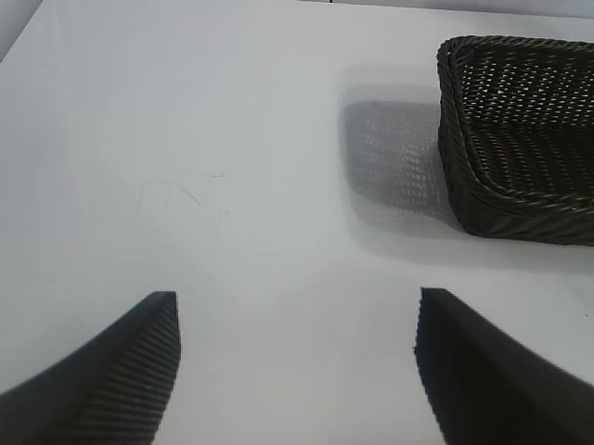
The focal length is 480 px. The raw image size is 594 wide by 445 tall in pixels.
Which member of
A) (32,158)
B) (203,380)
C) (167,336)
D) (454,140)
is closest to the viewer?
(167,336)

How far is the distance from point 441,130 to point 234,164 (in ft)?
0.687

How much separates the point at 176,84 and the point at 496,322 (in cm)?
40.2

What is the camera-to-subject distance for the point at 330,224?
43.2 centimetres

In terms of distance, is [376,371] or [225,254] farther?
[225,254]

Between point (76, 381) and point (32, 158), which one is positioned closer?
point (76, 381)

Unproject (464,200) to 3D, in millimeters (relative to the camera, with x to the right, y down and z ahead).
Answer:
(137, -8, 405)

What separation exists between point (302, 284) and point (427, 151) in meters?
0.208

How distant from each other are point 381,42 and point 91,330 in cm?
47.4

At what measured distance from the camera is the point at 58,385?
7.4 centimetres

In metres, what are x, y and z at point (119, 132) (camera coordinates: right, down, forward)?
(-0.184, -0.079, 0.483)

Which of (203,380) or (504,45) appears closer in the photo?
(203,380)

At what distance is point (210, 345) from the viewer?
14.05 inches

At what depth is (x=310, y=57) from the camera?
0.583 metres

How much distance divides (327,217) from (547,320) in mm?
200

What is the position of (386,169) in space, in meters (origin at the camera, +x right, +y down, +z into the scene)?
(0.084, -0.041, 0.479)

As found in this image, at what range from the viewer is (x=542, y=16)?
678 millimetres

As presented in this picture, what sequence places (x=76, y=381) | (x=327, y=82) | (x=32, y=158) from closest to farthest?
(x=76, y=381), (x=32, y=158), (x=327, y=82)

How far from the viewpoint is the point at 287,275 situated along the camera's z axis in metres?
0.397

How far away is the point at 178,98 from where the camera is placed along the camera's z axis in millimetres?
520

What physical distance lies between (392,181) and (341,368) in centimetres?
19.6

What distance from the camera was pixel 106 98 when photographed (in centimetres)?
51.2

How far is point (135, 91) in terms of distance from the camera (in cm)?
52.3
